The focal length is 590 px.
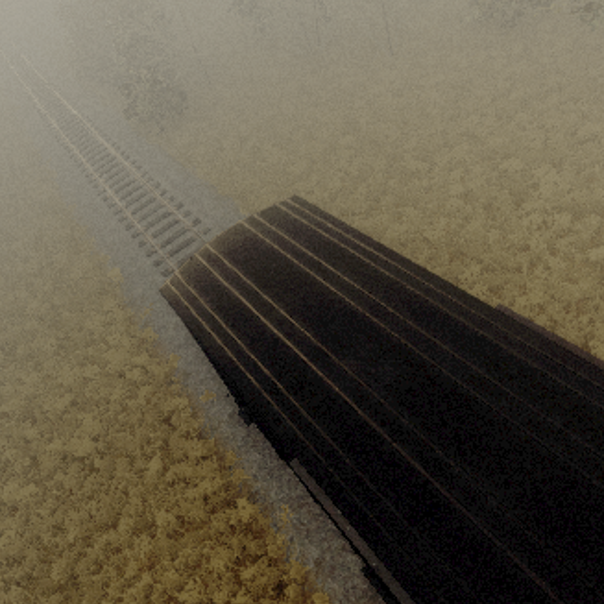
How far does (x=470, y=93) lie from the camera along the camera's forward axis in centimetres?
2412

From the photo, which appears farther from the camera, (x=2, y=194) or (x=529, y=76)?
(x=2, y=194)

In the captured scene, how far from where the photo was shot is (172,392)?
17.5 m

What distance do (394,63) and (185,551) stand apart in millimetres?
23621

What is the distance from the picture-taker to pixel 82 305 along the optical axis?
22.8 metres

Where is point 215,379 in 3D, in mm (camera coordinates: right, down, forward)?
(-2537, 2278, 16736)

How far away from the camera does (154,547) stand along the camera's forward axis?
13.6 meters

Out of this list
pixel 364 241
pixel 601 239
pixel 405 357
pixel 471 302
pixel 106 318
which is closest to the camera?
pixel 405 357

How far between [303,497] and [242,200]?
14648mm

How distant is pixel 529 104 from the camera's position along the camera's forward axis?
22.0 metres

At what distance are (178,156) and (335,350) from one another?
2234 centimetres

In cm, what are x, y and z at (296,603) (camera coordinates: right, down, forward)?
(-13, 616, 1149)

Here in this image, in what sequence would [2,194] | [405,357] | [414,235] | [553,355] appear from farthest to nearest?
[2,194], [414,235], [405,357], [553,355]

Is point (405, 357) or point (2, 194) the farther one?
point (2, 194)

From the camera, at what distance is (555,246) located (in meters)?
16.3

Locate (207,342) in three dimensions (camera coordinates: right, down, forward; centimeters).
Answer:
(-164, 73, 1006)

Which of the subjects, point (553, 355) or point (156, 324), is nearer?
point (553, 355)

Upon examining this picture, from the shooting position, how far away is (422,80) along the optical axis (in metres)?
25.5

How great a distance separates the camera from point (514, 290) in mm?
15824

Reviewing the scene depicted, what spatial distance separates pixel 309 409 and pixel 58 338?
16.5 metres
